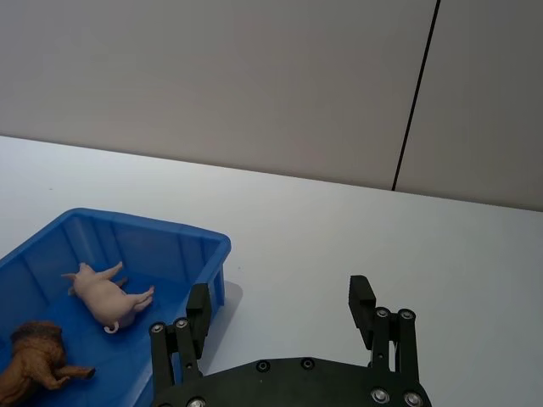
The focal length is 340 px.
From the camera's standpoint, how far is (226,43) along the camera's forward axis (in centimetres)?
44.4

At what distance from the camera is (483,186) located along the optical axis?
0.452 m

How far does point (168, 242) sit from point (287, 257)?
134mm

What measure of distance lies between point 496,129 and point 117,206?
1.638 feet

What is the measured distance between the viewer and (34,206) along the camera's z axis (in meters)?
0.456

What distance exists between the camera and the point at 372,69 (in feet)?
1.357

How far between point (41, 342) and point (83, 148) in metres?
0.418

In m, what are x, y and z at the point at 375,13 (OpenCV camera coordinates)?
(0.121, -0.219, 0.381)

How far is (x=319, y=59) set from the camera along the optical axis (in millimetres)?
425

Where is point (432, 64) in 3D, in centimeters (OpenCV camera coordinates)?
(19.1, -16.4, 39.1)

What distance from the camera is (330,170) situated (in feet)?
1.667

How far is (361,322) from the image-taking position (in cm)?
15.8

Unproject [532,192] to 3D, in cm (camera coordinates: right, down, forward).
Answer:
(34.5, -1.4, 43.6)

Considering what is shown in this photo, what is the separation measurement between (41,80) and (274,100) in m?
0.390

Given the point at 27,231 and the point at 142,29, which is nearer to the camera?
the point at 27,231

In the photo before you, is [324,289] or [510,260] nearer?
[324,289]

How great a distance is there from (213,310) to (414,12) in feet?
1.262

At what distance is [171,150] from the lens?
22.07 inches

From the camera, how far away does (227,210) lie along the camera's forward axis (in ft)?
1.477

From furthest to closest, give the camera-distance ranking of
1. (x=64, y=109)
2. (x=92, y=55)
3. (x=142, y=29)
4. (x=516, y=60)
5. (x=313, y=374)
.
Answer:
(x=64, y=109) → (x=92, y=55) → (x=142, y=29) → (x=516, y=60) → (x=313, y=374)

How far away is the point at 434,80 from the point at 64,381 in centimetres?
47.5

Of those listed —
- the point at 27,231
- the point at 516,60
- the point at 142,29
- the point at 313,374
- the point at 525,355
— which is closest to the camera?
the point at 313,374

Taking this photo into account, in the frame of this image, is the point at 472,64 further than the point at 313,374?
Yes
